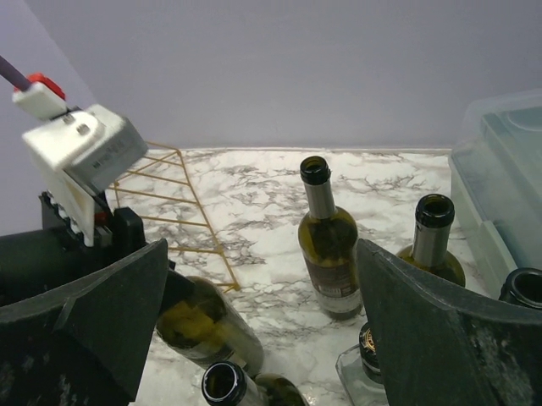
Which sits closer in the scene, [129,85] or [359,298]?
[359,298]

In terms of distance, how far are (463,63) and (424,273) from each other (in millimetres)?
630

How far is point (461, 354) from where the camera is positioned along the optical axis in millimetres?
64

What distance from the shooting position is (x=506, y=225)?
0.392 metres

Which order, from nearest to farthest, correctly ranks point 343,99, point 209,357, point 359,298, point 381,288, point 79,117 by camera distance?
point 381,288 < point 79,117 < point 209,357 < point 359,298 < point 343,99

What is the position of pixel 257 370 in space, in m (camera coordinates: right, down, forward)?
(-0.023, 0.233, 0.464)

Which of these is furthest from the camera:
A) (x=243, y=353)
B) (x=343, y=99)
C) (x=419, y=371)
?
(x=343, y=99)

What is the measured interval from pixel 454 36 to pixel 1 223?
3.237 feet

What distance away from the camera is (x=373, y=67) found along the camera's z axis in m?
0.641

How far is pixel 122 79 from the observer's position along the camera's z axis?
2.823ft

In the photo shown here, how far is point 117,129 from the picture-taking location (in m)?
0.173

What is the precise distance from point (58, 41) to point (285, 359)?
0.916m

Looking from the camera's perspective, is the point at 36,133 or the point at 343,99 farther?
the point at 343,99

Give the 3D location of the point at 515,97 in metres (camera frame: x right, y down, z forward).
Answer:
(0.328, -0.147, 0.445)

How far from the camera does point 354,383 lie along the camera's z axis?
10.76 inches

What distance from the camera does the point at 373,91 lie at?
0.678 m

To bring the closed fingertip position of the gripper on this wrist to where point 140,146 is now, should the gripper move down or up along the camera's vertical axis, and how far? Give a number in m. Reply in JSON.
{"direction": "up", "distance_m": 0.053}

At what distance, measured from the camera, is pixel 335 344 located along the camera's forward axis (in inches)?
19.37

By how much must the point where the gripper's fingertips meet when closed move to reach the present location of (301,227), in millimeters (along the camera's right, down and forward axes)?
(39, 7, 259)

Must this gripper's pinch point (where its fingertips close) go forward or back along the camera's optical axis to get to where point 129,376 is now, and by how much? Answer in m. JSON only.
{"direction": "back", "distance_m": 0.038}

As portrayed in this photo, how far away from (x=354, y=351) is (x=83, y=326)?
10.33 inches

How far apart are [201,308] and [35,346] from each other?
0.252 metres

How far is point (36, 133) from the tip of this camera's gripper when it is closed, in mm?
137

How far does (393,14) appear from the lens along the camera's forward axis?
1.848 ft

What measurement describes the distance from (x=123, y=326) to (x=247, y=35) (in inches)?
26.93

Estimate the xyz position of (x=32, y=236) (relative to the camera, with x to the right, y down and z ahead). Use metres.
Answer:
(-0.146, 0.019, 0.198)

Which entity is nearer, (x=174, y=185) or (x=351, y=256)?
(x=351, y=256)
